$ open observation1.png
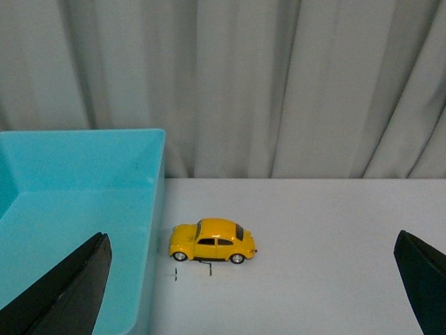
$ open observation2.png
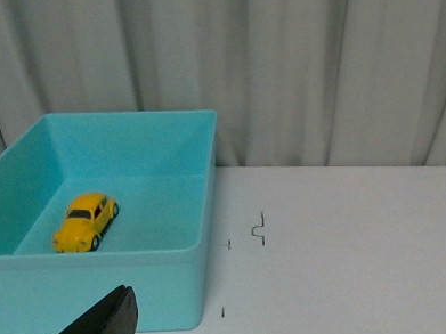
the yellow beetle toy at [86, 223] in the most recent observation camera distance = 50.3 cm.
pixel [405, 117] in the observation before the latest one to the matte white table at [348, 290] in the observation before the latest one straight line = 27.4 cm.
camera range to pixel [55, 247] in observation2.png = 50.6 cm.
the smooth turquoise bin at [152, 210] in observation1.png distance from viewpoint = 35.3 cm.
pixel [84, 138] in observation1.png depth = 49.4 cm.
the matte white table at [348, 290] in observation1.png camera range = 40.9 cm.
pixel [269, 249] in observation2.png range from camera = 52.2 cm.
